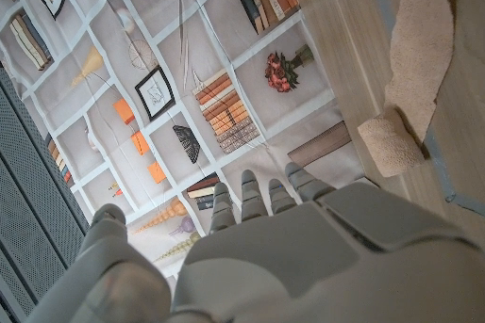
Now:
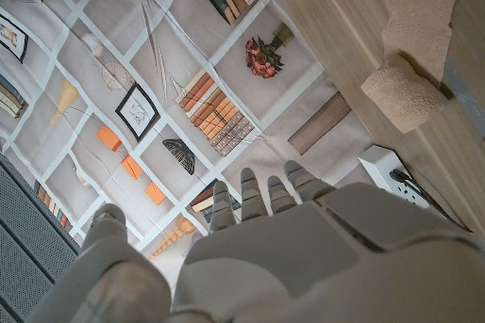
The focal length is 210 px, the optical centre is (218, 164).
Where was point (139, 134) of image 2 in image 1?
[152, 114]
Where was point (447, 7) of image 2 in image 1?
[434, 86]
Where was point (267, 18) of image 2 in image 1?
[293, 36]
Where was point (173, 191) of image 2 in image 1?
[173, 174]
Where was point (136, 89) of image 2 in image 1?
[158, 72]
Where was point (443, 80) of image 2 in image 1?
[424, 141]
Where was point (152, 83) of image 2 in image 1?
[174, 70]
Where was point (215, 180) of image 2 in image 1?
[214, 174]
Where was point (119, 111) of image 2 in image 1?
[138, 88]
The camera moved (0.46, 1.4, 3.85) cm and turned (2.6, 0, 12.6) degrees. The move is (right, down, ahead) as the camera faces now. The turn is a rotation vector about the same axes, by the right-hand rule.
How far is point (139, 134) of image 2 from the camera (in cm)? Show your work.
Match in image 1: (152, 114)
Lens distortion: small
Without the rotation = (152, 114) rotated by (-2.6, 0, -12.6) degrees = (144, 139)
Disparity in x = 144 − 139 = 5 px, too small to triangulate
Estimated depth ≈ 57.3 cm
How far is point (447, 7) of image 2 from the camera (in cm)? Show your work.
Match in image 1: (434, 86)
Lens distortion: small, but non-square pixels can throw off triangulation
Estimated depth ≈ 17.8 cm
